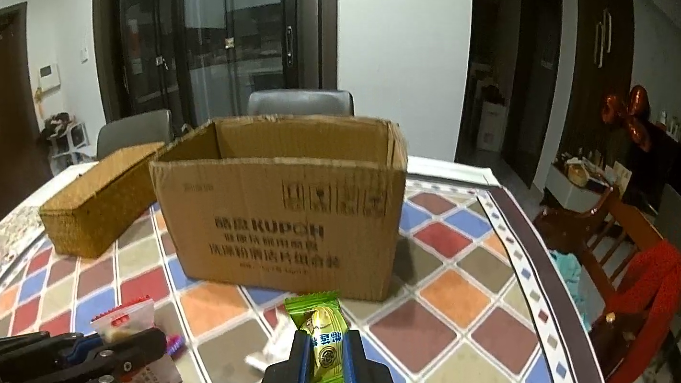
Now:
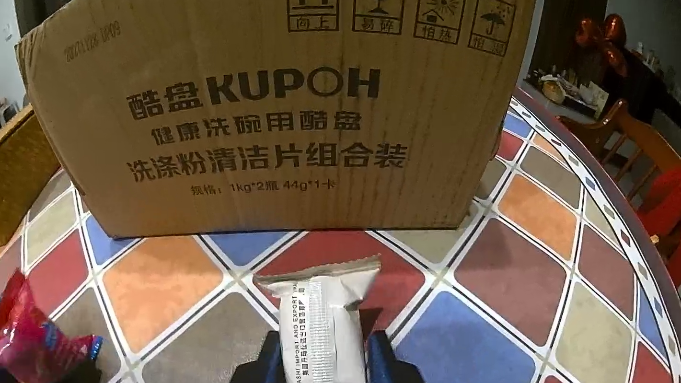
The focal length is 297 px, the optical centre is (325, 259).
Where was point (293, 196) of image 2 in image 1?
[288, 276]
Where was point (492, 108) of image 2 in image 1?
[382, 242]
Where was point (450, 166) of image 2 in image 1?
[365, 269]
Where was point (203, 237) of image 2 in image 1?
[241, 287]
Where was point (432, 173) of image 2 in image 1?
[356, 272]
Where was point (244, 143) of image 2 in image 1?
[266, 248]
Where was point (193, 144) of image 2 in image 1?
[243, 244]
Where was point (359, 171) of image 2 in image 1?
[319, 268]
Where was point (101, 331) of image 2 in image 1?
[174, 324]
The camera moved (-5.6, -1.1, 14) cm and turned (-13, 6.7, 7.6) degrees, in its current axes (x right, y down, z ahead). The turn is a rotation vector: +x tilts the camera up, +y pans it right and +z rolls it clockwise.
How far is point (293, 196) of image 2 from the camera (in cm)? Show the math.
In image 1: (288, 276)
Lens distortion: small
Corrected for the turn = (288, 276) rotated by (13, -6.7, -7.6) degrees = (249, 215)
Shift in x = 249 − 293 = -44 px
Pixels from centre = 249 − 325 = -76 px
Depth = (focal length × move right − pixels from centre × move ahead) / shift = (297 × (-5.6) − (-76) × 14) / (-44) = (-1663.2 − (-1064)) / (-44) = -599.2 / (-44) = 13.6 cm
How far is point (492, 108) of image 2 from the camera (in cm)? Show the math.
In image 1: (382, 242)
Lens distortion: too large to triangulate
Estimated depth ≈ 9.8 cm
